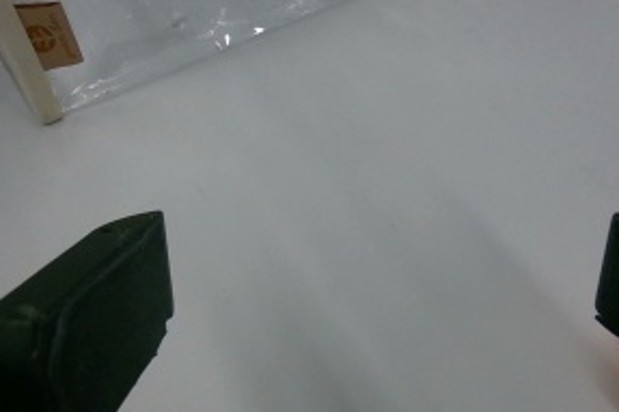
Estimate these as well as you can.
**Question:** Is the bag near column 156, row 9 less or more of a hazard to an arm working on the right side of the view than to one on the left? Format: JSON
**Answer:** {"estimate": "less"}

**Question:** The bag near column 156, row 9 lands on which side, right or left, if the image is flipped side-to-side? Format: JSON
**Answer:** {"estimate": "right"}

